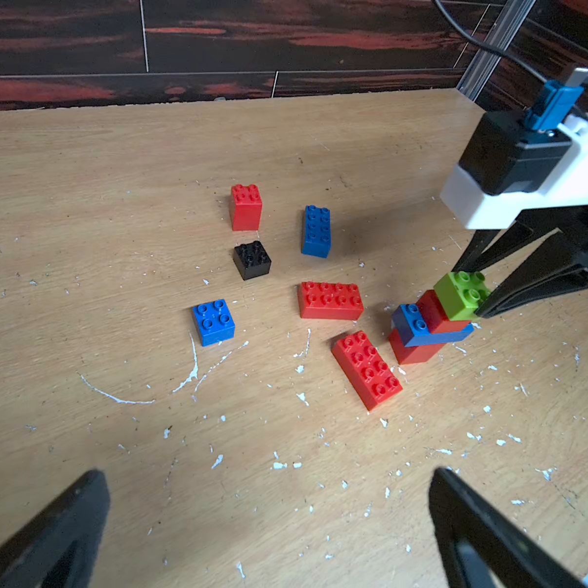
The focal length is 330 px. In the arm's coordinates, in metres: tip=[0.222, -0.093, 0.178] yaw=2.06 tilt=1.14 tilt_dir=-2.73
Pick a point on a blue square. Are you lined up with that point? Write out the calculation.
Blue square: pixel (213, 322)
Going straight down, the gripper lands at: (219, 535)
Offset right in the image ≈ -0.017 m
Offset up in the image ≈ 0.151 m
Image right, in the arm's axes = (cos(yaw), sin(yaw)) = (cos(2.06), sin(2.06)) = (-0.470, 0.883)
Image up, in the arm's axes = (-sin(yaw), cos(yaw)) = (-0.883, -0.470)
Move = offset right × image right + offset up × image up = -0.017 × (-0.470, 0.883) + 0.151 × (-0.883, -0.470) = (-0.125, -0.086) m
New position = tip + move = (0.222, -0.093) + (-0.125, -0.086) = (0.097, -0.179) m
Distance to move = √((-0.125)² + (-0.086)²) = 0.152 m
Lined up (within 0.02 m)? 0.152 ≥ 0.02, so no
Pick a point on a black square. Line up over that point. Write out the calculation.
Black square: pixel (251, 259)
Going straight down, the gripper lands at: (219, 535)
Offset right in the image ≈ 0.017 m
Offset up in the image ≈ 0.227 m
Image right, in the arm's axes = (cos(yaw), sin(yaw)) = (cos(2.06), sin(2.06)) = (-0.470, 0.883)
Image up, in the arm's axes = (-sin(yaw), cos(yaw)) = (-0.883, -0.470)
Move = offset right × image right + offset up × image up = 0.017 × (-0.470, 0.883) + 0.227 × (-0.883, -0.470) = (-0.208, -0.092) m
New position = tip + move = (0.222, -0.093) + (-0.208, -0.092) = (0.014, -0.185) m
Distance to move = √((-0.208)² + (-0.092)²) = 0.227 m
Lined up already (within 0.02 m)? 0.227 ≥ 0.02, so no
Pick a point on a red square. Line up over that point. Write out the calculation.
Red square: pixel (246, 208)
Going straight down, the gripper lands at: (219, 535)
Offset right in the image ≈ 0.008 m
Offset up in the image ≈ 0.287 m
Image right, in the arm's axes = (cos(yaw), sin(yaw)) = (cos(2.06), sin(2.06)) = (-0.470, 0.883)
Image up, in the arm's axes = (-sin(yaw), cos(yaw)) = (-0.883, -0.470)
Move = offset right × image right + offset up × image up = 0.008 × (-0.470, 0.883) + 0.287 × (-0.883, -0.470) = (-0.257, -0.128) m
New position = tip + move = (0.222, -0.093) + (-0.257, -0.128) = (-0.035, -0.221) m
Distance to move = √((-0.257)² + (-0.128)²) = 0.287 m
Lined up already (within 0.02 m)? 0.287 ≥ 0.02, so no
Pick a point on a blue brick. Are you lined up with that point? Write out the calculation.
Blue brick: pixel (413, 326)
Going straight down, the gripper lands at: (219, 535)
Offset right in the image ≈ 0.156 m
Offset up in the image ≈ 0.139 m
Image right, in the arm's axes = (cos(yaw), sin(yaw)) = (cos(2.06), sin(2.06)) = (-0.470, 0.883)
Image up, in the arm's axes = (-sin(yaw), cos(yaw)) = (-0.883, -0.470)
Move = offset right × image right + offset up × image up = 0.156 × (-0.470, 0.883) + 0.139 × (-0.883, -0.470) = (-0.196, 0.072) m
New position = tip + move = (0.222, -0.093) + (-0.196, 0.072) = (0.026, -0.021) m
Distance to move = √((-0.196)² + 0.072²) = 0.209 m
Lined up (within 0.02 m)? 0.209 ≥ 0.02, so no
